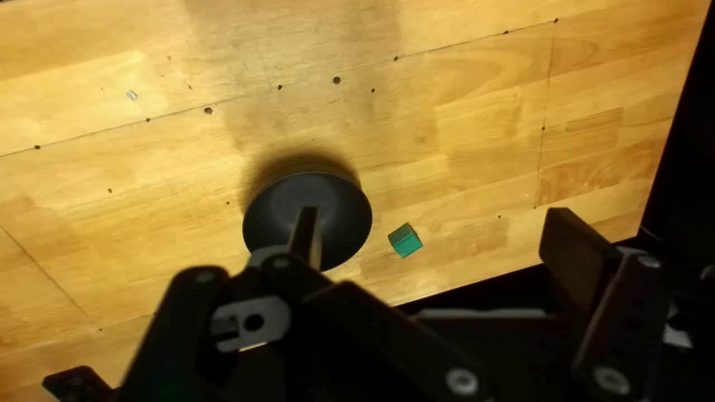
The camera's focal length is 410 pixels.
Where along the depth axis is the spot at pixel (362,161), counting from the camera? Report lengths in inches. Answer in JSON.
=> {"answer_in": 22.5}
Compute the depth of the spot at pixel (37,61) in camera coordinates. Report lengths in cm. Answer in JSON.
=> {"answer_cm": 43.2}
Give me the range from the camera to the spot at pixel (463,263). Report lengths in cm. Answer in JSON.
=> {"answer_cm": 71.8}
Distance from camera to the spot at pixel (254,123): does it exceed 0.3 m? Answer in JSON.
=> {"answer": true}
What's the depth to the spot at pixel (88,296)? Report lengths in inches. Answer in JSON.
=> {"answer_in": 23.7}
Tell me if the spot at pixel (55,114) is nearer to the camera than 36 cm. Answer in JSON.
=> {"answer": false}
